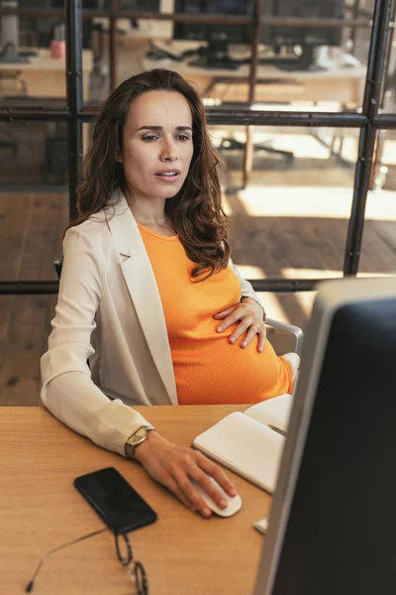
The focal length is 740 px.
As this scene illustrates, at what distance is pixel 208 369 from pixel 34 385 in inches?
50.4

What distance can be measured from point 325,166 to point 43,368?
163 inches

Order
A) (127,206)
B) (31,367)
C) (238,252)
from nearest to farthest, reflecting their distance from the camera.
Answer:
(127,206), (31,367), (238,252)

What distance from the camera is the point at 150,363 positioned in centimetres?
158

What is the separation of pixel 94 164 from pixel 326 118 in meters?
0.80

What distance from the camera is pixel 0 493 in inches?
41.5

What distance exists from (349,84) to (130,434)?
15.3 ft

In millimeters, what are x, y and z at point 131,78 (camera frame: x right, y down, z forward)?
(-145, -473, 1609)

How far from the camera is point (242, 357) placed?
161 centimetres

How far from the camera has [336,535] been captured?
0.59 m

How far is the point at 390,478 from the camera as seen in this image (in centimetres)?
58

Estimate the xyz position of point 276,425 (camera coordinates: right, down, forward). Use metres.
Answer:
(0.13, 0.21, 1.23)

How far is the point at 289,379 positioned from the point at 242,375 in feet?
0.50

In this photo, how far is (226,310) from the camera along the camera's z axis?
1653 mm

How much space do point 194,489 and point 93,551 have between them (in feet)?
0.54

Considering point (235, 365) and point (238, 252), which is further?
point (238, 252)

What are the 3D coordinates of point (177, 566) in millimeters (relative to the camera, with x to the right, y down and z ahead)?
(-25, 336, 928)

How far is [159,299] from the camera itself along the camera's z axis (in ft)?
5.10

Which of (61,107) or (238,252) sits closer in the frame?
(61,107)

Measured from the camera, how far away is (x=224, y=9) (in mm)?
5410

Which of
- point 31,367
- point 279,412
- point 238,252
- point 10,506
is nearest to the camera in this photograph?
point 10,506

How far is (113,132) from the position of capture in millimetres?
1614
